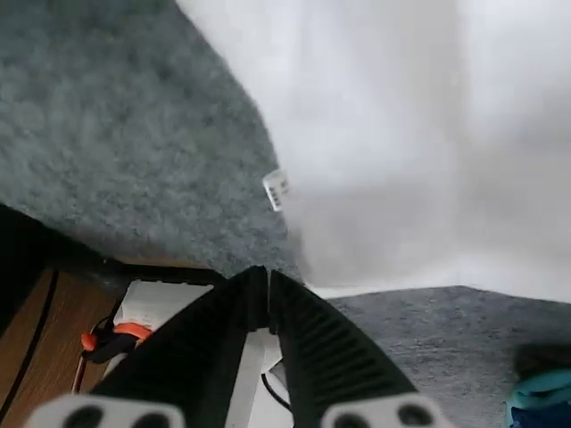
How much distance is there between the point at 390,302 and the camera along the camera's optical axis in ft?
0.652

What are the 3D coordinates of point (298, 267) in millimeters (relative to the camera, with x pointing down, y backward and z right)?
(25, -190, 2)

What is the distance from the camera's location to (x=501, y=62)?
9.6 cm

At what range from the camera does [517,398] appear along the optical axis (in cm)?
19.9

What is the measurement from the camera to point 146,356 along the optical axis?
8.9 centimetres

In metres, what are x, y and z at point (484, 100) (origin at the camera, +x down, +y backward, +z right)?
(-0.030, -0.105, 0.050)

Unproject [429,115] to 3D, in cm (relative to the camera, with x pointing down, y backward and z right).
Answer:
(-2.7, -11.2, 3.8)

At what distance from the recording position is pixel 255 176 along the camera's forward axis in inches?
5.74

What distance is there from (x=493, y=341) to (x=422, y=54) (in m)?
0.169

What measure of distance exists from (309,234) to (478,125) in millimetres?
79

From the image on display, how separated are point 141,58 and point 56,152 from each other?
6.7 centimetres

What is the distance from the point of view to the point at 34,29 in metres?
0.115

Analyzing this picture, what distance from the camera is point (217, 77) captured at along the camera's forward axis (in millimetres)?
115

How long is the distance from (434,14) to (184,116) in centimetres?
7.9

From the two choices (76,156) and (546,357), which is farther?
(546,357)

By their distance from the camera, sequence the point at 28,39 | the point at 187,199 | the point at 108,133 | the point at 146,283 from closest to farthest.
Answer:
the point at 28,39
the point at 108,133
the point at 187,199
the point at 146,283

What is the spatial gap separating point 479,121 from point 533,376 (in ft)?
0.503

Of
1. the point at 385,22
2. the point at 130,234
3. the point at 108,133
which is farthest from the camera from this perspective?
the point at 130,234

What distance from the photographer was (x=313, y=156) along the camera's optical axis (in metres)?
0.133

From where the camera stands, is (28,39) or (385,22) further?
(28,39)

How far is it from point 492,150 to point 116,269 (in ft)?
0.665

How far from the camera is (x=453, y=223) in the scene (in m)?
0.145

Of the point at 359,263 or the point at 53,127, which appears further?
the point at 359,263
